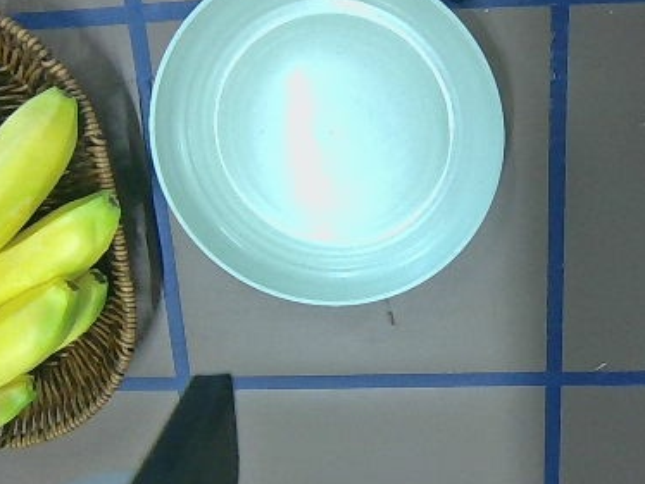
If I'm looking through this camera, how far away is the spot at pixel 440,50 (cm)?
I'd say 43.2 centimeters.
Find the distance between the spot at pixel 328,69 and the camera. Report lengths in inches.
Roughly 17.8 inches.
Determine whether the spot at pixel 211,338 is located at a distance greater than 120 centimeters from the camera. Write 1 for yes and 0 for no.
0
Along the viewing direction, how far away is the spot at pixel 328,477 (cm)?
Its depth is about 55.7 centimeters.
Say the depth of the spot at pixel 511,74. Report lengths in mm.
Somewhere near 443 millimeters.
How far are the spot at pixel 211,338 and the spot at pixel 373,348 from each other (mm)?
It's about 104 millimeters.
